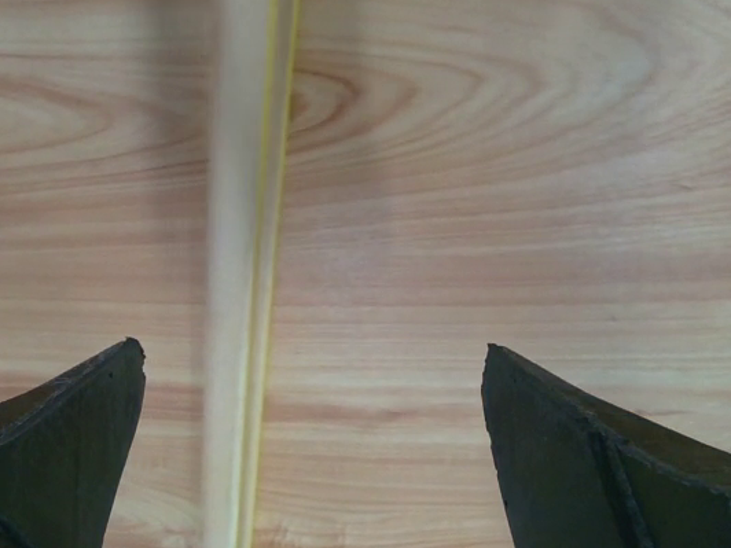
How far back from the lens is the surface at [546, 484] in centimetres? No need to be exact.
11 cm.
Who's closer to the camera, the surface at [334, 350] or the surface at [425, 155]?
The surface at [425, 155].
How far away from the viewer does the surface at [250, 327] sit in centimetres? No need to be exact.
22 cm.
